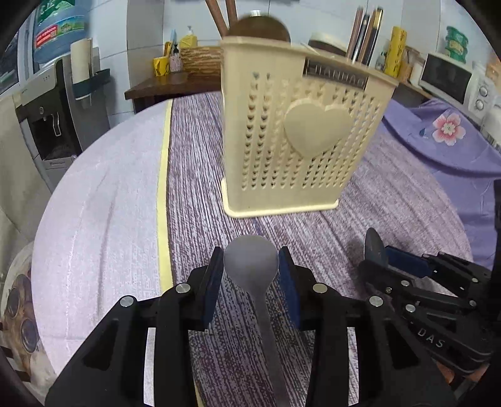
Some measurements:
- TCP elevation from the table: 3.1 centimetres
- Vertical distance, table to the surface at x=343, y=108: 11.7 centimetres
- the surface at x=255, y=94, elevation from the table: 11.8 centimetres
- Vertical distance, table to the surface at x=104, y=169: 0.0 centimetres
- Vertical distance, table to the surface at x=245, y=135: 8.8 centimetres
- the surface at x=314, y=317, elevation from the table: 7.7 centimetres
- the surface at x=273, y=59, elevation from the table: 14.2 centimetres
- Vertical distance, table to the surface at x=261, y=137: 8.6 centimetres
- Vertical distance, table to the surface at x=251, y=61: 14.0 centimetres
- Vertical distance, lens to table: 15.0 centimetres
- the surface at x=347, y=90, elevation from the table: 13.1 centimetres
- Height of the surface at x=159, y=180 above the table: 0.0 centimetres
